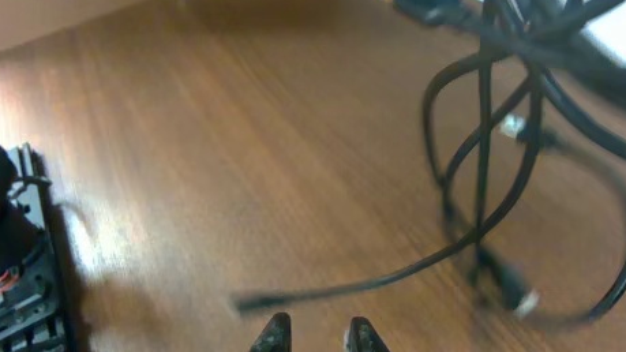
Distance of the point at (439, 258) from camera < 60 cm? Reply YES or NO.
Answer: YES
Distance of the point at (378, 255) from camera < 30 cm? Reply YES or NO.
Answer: NO
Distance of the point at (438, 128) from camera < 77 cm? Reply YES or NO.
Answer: YES
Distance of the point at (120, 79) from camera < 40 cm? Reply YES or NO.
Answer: NO
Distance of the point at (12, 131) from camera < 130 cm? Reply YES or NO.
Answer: YES
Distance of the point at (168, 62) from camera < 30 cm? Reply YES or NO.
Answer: NO
